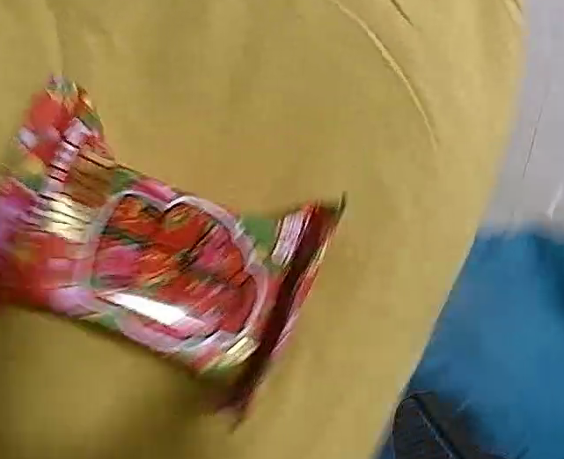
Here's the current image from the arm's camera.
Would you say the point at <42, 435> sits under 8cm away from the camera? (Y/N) N.
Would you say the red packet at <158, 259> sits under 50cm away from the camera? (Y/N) Y.
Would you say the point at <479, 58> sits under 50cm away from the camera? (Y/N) Y.
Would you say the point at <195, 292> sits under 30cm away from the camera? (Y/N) Y.
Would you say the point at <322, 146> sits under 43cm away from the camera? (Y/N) Y.
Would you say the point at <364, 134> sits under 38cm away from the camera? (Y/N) Y.
